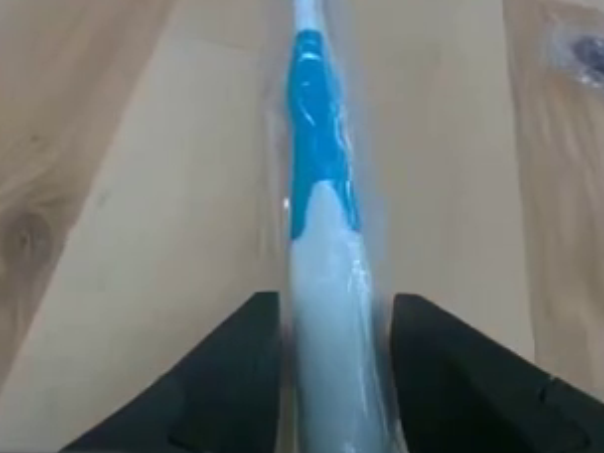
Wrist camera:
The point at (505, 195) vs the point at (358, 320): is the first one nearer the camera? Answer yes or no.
no
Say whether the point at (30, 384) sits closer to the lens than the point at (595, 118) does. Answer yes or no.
yes
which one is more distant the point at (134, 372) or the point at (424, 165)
point at (424, 165)
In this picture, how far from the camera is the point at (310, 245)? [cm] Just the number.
9.7
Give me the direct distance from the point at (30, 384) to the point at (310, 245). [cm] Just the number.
4.4
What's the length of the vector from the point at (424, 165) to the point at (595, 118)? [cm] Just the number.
3.9
